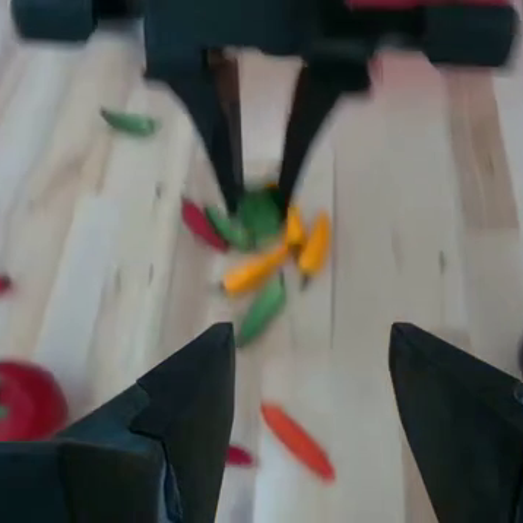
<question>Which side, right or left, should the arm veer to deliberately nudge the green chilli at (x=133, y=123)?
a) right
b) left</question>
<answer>b) left</answer>
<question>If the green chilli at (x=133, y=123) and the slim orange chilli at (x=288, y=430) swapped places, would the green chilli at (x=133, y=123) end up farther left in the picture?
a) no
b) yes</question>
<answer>a) no</answer>
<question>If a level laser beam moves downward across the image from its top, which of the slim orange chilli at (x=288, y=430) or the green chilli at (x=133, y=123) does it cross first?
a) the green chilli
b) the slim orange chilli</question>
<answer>a) the green chilli</answer>
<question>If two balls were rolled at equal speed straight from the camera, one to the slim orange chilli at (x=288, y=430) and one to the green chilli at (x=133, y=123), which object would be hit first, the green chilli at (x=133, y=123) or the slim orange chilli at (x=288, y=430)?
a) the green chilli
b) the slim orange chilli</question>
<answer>b) the slim orange chilli</answer>
